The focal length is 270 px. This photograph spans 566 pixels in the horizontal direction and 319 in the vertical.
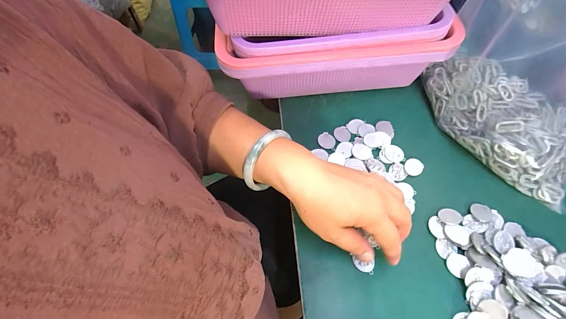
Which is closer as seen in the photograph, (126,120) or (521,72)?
(126,120)

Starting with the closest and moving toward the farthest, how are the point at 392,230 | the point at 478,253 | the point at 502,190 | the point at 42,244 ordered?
the point at 42,244, the point at 392,230, the point at 478,253, the point at 502,190

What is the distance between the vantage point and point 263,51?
30.7cm

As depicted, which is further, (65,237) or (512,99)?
(512,99)

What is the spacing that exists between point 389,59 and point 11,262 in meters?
0.35

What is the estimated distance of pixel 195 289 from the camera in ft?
0.50

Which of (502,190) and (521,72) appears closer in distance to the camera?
(502,190)

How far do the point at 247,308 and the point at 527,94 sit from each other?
0.44 m

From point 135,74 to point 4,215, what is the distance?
0.15m

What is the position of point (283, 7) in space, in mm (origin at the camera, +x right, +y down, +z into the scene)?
(0, -152, 267)

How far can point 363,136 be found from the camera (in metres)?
0.36

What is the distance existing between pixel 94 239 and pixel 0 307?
0.118ft

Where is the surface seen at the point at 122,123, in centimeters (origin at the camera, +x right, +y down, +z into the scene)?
(-10.2, -2.3, 17.0)

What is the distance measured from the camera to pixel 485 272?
0.840ft

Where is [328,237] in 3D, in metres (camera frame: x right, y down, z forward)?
(0.041, 0.070, 0.243)

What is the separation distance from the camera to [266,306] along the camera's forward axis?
29.7 centimetres

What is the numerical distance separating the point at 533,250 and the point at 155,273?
346mm

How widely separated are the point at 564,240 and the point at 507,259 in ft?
0.29

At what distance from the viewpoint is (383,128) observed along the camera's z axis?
1.176 feet

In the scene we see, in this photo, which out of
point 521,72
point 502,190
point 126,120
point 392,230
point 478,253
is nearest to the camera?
point 126,120

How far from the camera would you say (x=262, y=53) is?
30.8 cm

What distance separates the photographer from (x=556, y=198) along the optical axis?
11.89 inches

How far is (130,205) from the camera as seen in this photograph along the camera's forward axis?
0.14 m
